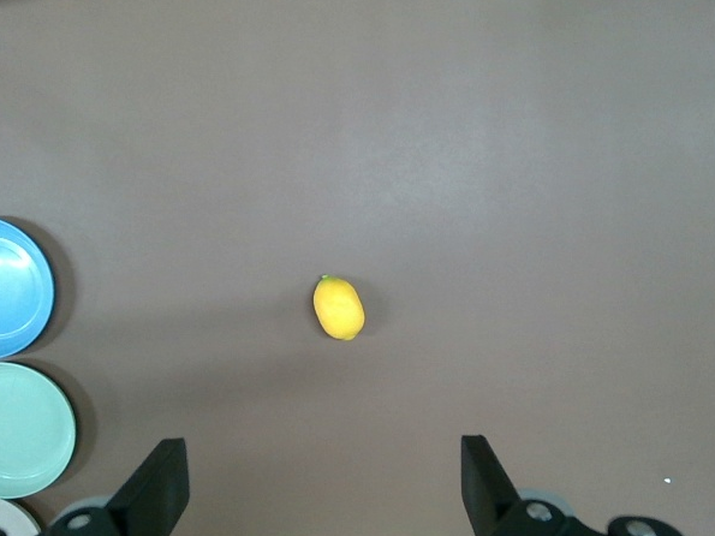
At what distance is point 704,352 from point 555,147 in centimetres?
36.9

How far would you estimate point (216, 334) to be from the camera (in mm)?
658

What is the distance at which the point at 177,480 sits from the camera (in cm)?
14.0

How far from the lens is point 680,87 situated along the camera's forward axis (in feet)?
2.062

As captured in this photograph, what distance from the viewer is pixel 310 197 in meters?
0.641

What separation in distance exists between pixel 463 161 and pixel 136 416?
591mm

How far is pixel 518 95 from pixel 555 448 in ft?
1.663

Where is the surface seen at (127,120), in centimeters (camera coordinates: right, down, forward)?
(-31.2, -20.0, 63.0)

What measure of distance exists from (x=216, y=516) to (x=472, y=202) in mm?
591

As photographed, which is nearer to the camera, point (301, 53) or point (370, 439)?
point (301, 53)

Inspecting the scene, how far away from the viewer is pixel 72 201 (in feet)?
2.097

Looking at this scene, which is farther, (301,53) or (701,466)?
(701,466)

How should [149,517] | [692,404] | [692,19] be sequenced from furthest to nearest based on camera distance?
[692,404] > [692,19] > [149,517]

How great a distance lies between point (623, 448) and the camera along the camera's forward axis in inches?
26.65

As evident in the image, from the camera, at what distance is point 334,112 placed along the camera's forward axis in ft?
2.067

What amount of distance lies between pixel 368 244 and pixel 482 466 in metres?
0.529

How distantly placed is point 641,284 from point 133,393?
742 millimetres

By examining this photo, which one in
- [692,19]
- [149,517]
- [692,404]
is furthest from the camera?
[692,404]

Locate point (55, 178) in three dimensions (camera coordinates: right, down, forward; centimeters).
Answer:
(-41.6, -12.4, 63.6)

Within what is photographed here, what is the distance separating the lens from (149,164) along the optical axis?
2.084 feet

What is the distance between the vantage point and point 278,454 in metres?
0.675

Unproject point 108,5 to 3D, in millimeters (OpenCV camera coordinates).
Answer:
(-331, -350, 616)

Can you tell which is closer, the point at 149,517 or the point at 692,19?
the point at 149,517
